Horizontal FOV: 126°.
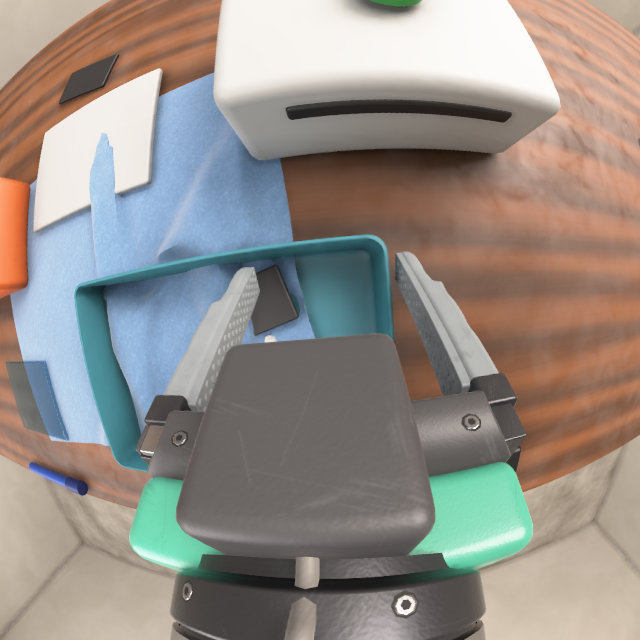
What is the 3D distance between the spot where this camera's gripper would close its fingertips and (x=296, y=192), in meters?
0.072

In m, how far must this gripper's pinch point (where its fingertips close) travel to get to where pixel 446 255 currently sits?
0.095

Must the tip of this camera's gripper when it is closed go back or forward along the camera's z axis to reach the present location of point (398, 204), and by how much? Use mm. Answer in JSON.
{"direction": "forward", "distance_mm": 25}

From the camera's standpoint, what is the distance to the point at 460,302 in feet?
0.651

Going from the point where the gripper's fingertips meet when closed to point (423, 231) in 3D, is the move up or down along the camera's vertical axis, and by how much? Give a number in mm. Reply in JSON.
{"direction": "up", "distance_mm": 35}

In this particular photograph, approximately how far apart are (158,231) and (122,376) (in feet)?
0.417

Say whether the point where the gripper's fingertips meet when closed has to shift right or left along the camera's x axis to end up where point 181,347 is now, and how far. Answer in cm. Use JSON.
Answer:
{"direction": "left", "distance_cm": 11.1}

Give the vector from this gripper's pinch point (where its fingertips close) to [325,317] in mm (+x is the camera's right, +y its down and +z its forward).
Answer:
(1, 26, 36)

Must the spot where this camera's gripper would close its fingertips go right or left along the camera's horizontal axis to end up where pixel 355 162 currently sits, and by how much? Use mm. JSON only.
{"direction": "right", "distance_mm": 23}

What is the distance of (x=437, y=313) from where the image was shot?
106 millimetres

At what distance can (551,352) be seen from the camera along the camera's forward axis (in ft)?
0.654

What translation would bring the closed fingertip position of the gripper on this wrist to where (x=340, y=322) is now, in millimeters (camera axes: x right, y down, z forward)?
(11, 30, 36)

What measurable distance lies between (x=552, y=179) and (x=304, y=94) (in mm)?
225

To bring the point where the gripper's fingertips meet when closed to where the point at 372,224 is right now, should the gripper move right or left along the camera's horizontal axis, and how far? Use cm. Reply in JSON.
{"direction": "right", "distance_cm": 3.4}

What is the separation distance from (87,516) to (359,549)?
2.449 m

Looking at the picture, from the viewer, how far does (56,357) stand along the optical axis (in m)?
0.224

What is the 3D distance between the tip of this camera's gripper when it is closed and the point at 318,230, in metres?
0.046

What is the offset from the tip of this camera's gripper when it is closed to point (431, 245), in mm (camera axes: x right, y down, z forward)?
(77, -26, 28)

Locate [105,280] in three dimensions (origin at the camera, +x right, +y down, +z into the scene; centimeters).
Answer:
(-14.6, -2.7, 15.9)

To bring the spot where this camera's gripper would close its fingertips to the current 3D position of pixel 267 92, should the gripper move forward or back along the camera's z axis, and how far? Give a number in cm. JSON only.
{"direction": "back", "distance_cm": 6.0}
